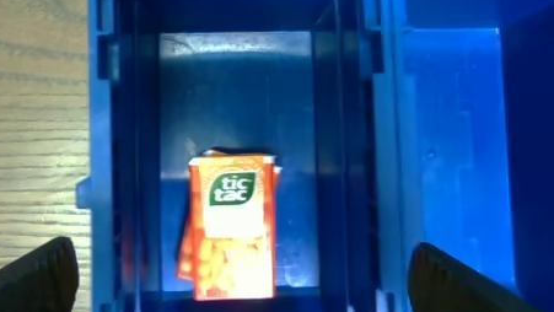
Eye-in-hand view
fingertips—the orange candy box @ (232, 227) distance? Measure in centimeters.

6.1 cm from the fingertips.

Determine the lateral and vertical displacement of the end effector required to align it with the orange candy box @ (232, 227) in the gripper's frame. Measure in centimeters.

Shift 0.4 cm left and 3.4 cm down.

